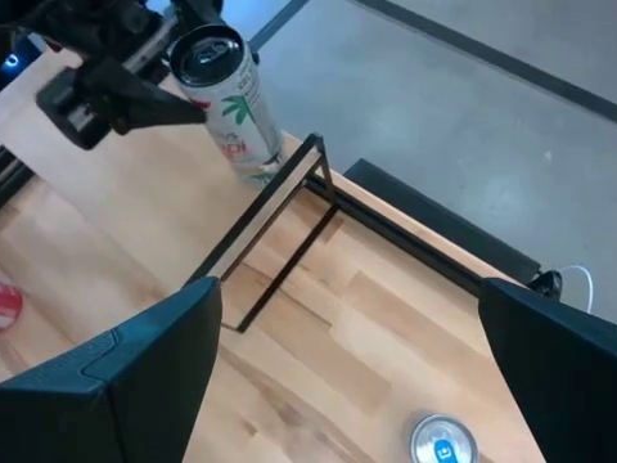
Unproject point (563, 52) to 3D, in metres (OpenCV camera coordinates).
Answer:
(0.997, -0.701, 1.589)

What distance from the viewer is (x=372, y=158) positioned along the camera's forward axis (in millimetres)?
1550

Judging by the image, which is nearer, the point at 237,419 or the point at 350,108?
the point at 237,419

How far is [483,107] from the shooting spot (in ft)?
5.10

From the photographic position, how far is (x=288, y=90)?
5.700 feet

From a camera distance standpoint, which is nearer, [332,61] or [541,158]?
[541,158]

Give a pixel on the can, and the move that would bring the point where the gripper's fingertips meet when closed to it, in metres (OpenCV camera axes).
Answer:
(228,95), offset (-0.074, -0.119, 0.206)

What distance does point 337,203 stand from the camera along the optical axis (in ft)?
1.83

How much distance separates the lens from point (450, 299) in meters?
0.50

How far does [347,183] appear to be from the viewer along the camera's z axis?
1.860ft

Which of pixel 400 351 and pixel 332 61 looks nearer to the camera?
pixel 400 351

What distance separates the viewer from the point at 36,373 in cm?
6.2

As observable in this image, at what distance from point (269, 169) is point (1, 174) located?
0.51 m

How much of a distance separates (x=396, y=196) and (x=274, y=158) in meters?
0.50

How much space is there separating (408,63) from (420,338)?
1.48 m

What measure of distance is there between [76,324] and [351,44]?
1.60 metres

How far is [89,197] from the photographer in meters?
0.46

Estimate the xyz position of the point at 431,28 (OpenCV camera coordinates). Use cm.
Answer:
(51.7, -85.2, 173.6)
